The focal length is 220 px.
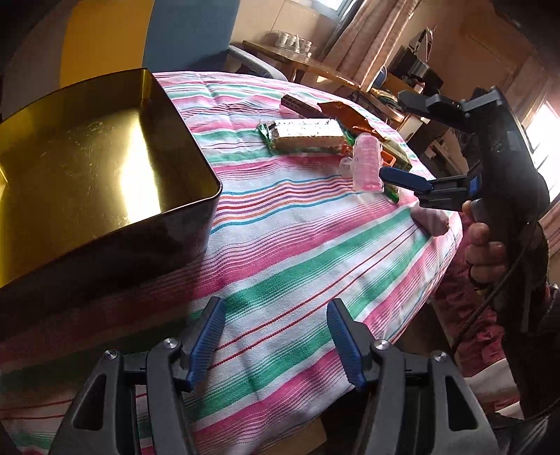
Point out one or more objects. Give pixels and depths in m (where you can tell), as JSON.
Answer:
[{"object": "gold-lined tin", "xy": [88, 158]}, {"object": "orange bag", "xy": [345, 114], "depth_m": 0.284}, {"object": "cracker pack", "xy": [308, 135], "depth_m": 0.229}, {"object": "dark bar", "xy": [301, 105], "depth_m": 0.270}, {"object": "pink hair roller", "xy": [366, 165], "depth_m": 0.190}]

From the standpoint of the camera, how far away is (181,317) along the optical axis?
0.11m

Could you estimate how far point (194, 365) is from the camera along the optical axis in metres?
0.07

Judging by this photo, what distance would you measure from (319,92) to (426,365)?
643 millimetres

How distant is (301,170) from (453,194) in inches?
6.62

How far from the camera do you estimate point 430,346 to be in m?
0.69

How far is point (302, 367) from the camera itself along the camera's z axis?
0.12 metres

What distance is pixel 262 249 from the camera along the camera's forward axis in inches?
6.01

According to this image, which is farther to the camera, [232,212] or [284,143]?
[284,143]

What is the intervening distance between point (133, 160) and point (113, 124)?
0.09m

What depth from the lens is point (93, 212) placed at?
4.55 inches

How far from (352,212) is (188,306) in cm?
18.0

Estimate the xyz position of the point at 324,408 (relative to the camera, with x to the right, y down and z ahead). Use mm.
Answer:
(35, 114, 115)

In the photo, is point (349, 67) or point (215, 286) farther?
point (349, 67)

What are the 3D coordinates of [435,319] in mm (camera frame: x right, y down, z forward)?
(750, 348, 755)

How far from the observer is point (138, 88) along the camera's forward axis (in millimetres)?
190

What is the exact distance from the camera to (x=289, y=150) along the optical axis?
24.3 centimetres

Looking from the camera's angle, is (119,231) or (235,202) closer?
(119,231)
